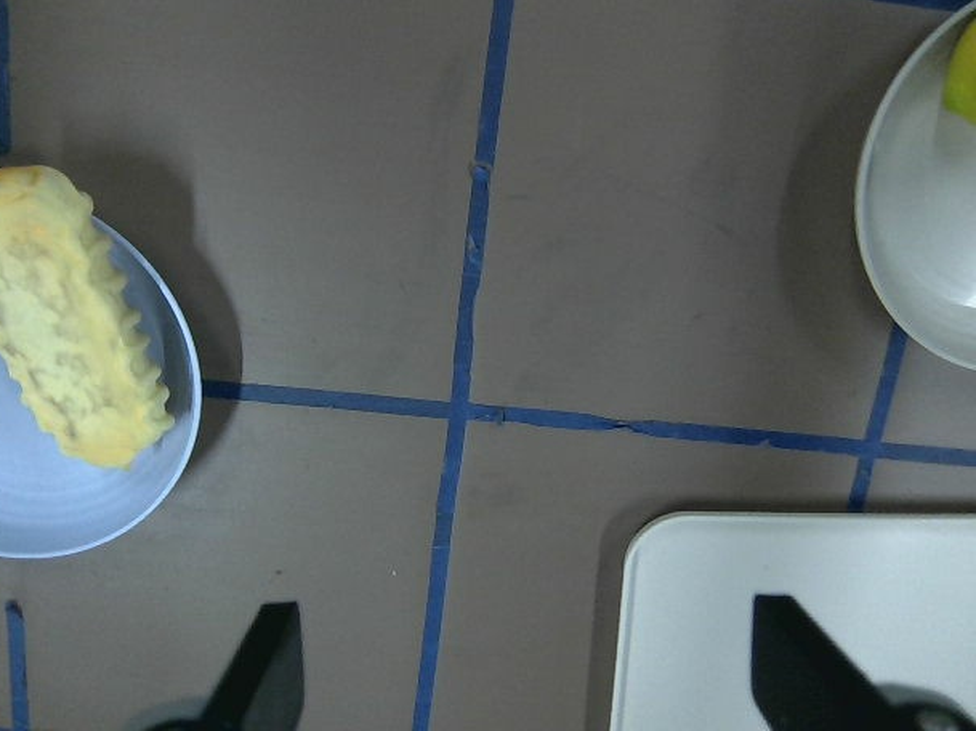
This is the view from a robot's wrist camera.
If I'm looking through this camera, how far away is the plate @ <31, 508>?
41.3 centimeters

The plate @ <31, 508> sideways from the fingers: how far?
25.5 centimeters left

